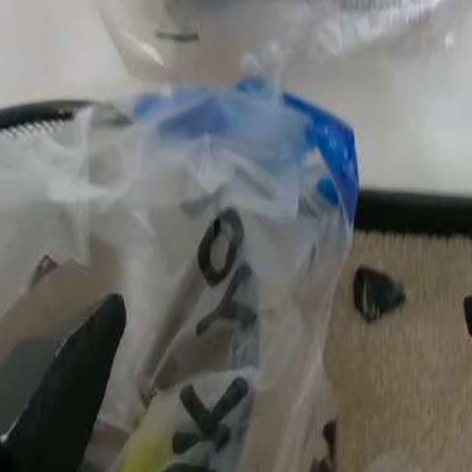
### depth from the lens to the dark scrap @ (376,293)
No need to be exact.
The dark scrap @ (376,293) sits 0.47 metres from the camera.

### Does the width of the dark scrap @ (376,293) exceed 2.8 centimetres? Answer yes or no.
yes

